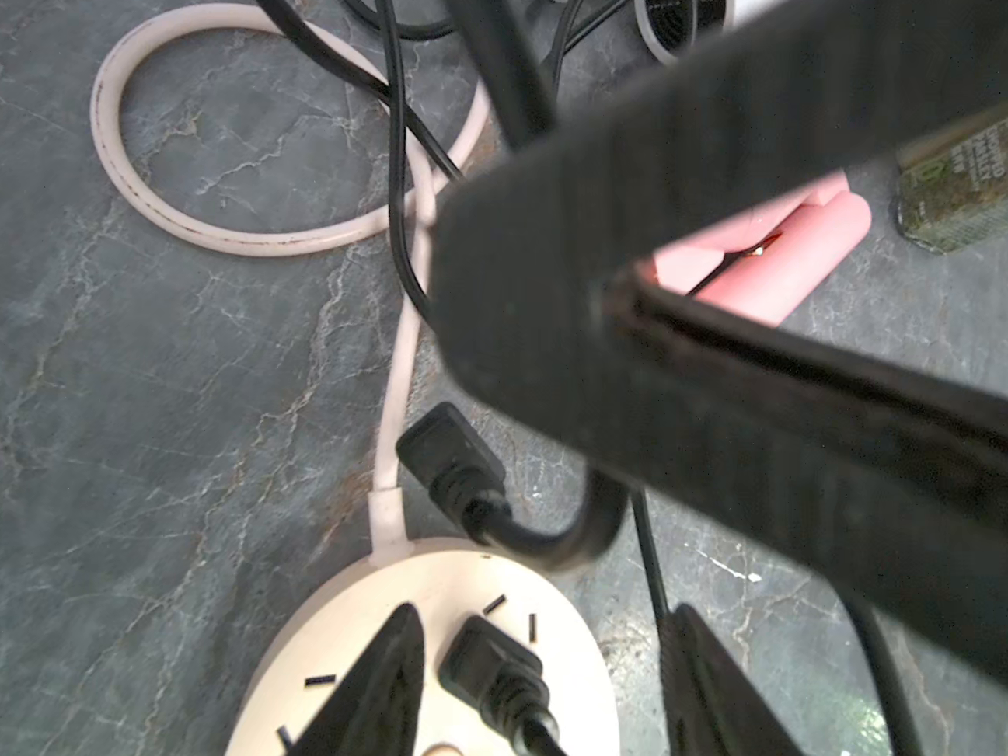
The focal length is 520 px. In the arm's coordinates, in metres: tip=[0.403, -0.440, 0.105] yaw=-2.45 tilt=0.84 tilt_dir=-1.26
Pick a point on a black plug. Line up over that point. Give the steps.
Black plug: pixel (493, 665)
Where the gripper would land: (461, 574)
Gap right in the picture ≈ 0.005 m
Gap up in the picture ≈ -0.019 m
Picture right, in the arm's axes = (cos(yaw), sin(yaw)) = (cos(-2.45), sin(-2.45)) = (-0.770, -0.638)
Picture up, in the arm's axes = (-sin(yaw), cos(yaw)) = (0.638, -0.770)
Move = gap right · picture right + gap up · picture up = 0.005 · (-0.770, -0.638) + (-0.019) · (0.638, -0.770) = (-0.016, 0.011) m
New position = tip + move = (0.403, -0.440) + (-0.016, 0.011) = (0.387, -0.429) m
Length of the move = √((-0.016)² + 0.011²) = 0.019 m
Lined up already (within 0.02 m)? 0.019 < 0.02, so yes
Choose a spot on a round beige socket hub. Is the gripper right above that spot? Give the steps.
Round beige socket hub: pixel (339, 637)
Where the gripper would land: (461, 574)
Gap right in the picture ≈ -0.033 m
Gap up in the picture ≈ -0.013 m
Picture right, in the arm's axes = (cos(yaw), sin(yaw)) = (cos(-2.45), sin(-2.45)) = (-0.770, -0.638)
Picture up, in the arm's axes = (-sin(yaw), cos(yaw)) = (0.638, -0.770)
Move = gap right · picture right + gap up · picture up = -0.033 · (-0.770, -0.638) + (-0.013) · (0.638, -0.770) = (0.017, 0.031) m
New position = tip + move = (0.403, -0.440) + (0.017, 0.031) = (0.420, -0.409) m
Length of the move = √(0.017² + 0.031²) = 0.035 m
Lined up (within 0.02 m)? 0.035 ≥ 0.02, so no
